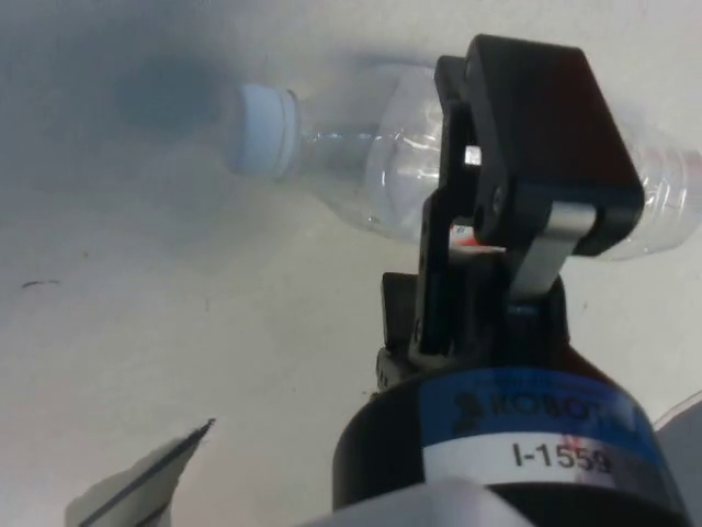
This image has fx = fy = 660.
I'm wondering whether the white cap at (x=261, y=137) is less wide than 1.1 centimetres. no
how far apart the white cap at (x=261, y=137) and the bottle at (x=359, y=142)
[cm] 3.5 centimetres
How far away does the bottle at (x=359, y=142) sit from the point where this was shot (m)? 0.237 metres
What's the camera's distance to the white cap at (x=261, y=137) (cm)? 22.7 centimetres
